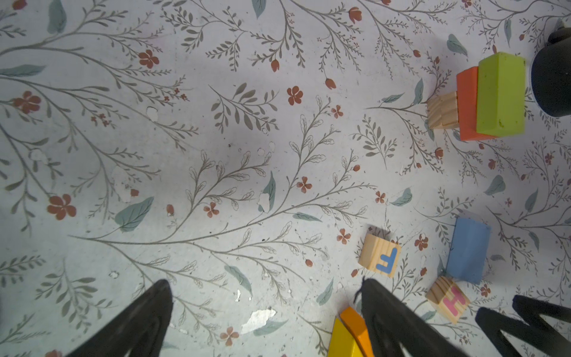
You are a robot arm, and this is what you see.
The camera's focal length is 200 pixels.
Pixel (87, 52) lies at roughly 158 millimetres from the camera.
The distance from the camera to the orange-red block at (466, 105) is 186 millimetres.
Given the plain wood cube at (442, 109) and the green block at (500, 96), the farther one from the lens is the plain wood cube.
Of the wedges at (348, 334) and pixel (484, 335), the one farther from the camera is pixel (484, 335).
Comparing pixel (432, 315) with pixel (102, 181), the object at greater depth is pixel (432, 315).
